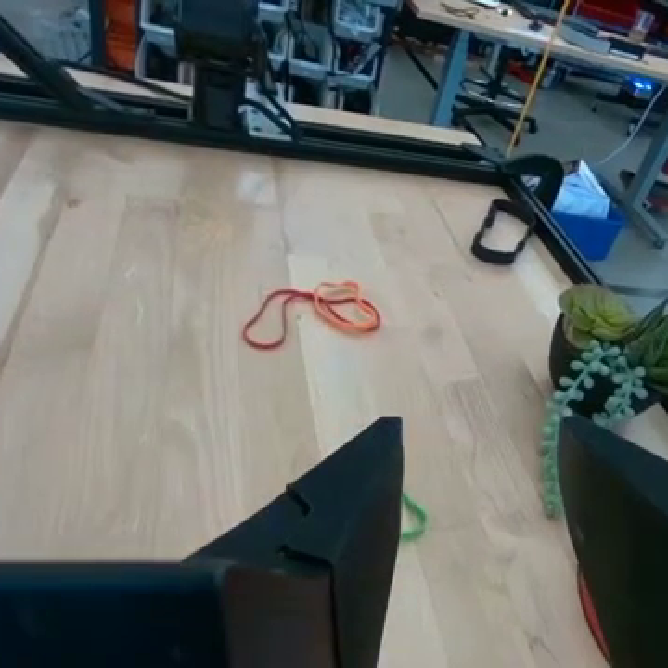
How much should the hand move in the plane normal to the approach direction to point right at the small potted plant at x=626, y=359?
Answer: Right 134 mm / down 107 mm.
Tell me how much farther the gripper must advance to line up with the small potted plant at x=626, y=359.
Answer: 296 mm.
